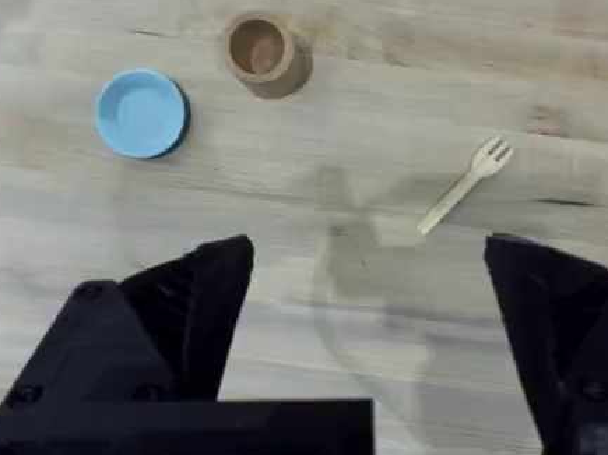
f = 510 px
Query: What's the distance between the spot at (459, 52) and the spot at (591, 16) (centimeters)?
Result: They're about 12 cm apart.
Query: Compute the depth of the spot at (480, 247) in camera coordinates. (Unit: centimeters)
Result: I'd say 45 cm.
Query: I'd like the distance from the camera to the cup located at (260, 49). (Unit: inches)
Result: Around 17 in.
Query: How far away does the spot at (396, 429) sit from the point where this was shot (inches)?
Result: Depth: 18 in.
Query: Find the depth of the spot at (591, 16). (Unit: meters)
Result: Around 0.43 m.
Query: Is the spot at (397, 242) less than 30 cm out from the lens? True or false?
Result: false
